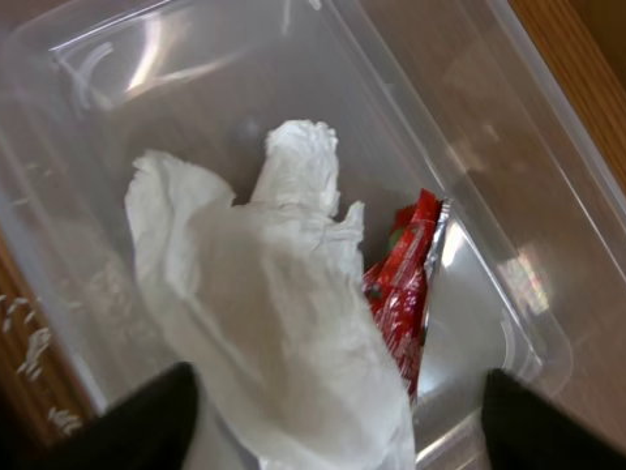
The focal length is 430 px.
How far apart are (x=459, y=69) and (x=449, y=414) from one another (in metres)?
0.184

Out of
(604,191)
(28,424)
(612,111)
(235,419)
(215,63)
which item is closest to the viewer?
(604,191)

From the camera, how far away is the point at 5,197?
0.753 ft

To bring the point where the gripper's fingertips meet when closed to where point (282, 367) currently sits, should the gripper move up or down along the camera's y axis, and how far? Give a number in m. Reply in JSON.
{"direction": "down", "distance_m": 0.023}

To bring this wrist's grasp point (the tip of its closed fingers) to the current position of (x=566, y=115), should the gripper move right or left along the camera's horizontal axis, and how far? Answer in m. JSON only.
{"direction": "right", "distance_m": 0.094}

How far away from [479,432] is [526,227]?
0.119m

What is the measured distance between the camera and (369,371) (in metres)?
0.196

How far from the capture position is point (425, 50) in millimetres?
219

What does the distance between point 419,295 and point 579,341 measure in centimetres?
9.8

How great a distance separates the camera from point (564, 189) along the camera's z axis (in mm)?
175

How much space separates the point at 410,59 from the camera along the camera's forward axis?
0.238 meters

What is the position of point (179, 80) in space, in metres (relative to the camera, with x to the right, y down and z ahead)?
(-0.076, -0.088, 0.246)

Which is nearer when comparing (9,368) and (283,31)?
(9,368)

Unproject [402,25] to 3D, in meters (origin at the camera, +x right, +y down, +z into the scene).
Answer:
(0.049, -0.114, 0.227)

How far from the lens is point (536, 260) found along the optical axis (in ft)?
0.749

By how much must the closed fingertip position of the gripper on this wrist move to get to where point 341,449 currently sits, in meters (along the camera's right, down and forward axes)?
(0.008, 0.067, 0.102)

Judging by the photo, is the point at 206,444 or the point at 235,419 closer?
the point at 235,419

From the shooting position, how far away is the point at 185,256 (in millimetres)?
169

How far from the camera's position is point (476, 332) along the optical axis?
0.241 metres

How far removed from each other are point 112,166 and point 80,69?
0.190 ft

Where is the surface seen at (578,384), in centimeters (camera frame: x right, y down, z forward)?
(14.5, 8.2, 22.0)

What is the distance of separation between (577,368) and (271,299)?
17.9 cm

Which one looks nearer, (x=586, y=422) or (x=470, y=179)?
(x=586, y=422)

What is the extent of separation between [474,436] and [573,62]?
0.259m

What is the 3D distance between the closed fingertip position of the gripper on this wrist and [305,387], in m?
0.100

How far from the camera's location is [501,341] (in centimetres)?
24.2

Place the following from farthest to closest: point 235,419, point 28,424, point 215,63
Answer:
1. point 215,63
2. point 28,424
3. point 235,419
